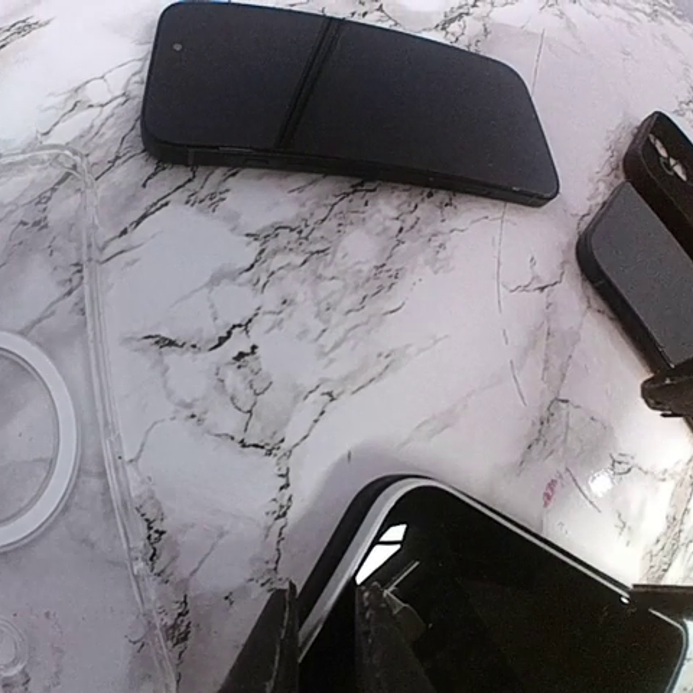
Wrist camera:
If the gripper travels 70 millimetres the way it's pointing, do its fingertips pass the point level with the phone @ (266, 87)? no
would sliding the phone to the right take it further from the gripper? no
